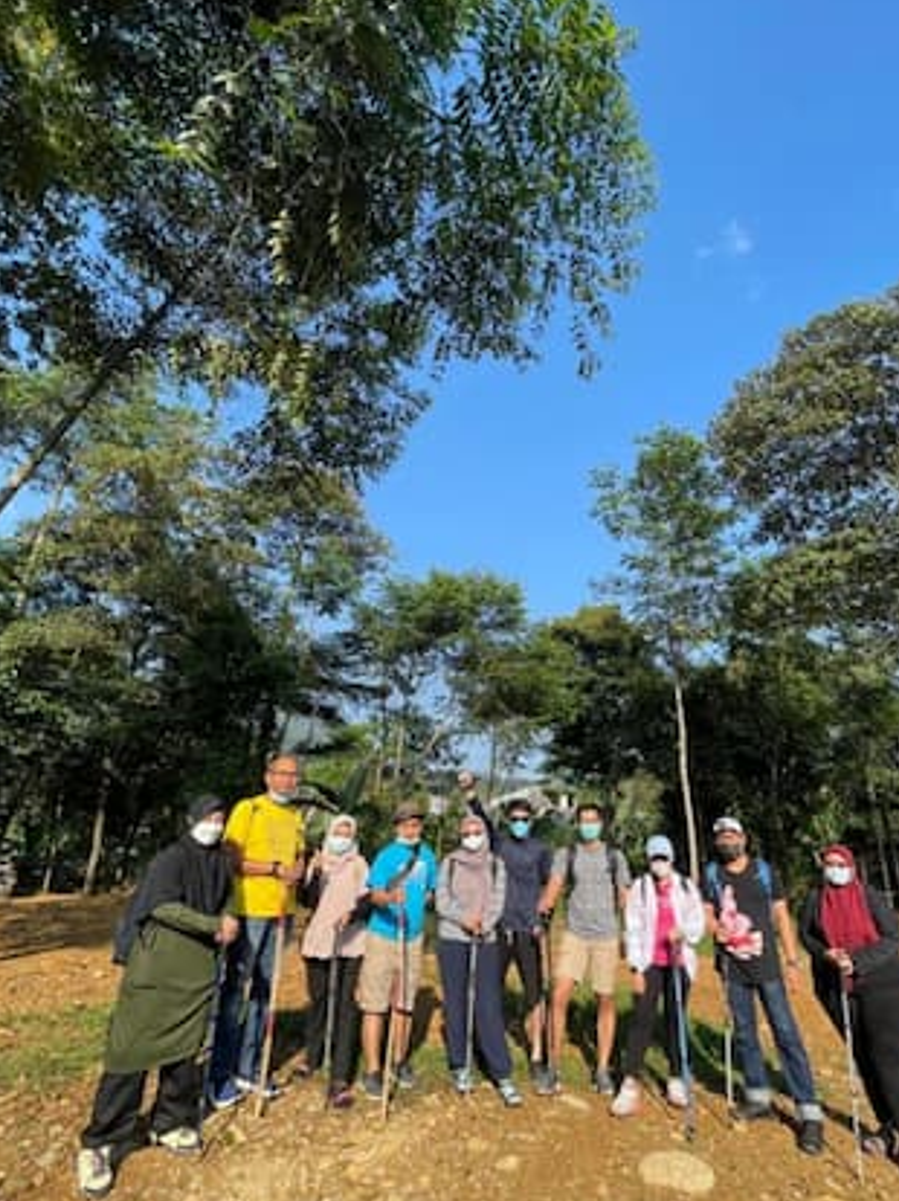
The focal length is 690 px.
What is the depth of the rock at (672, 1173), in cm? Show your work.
Edge pixels: (639, 1163), (715, 1181)
Real span ≈ 35.7 cm
Apparent span = √((715 − 639)² + (1181 − 1163)²) = 78 px
Distance = focal length × real span ÷ apparent span = 690 × 35.7 ÷ 78 = 315.8 cm
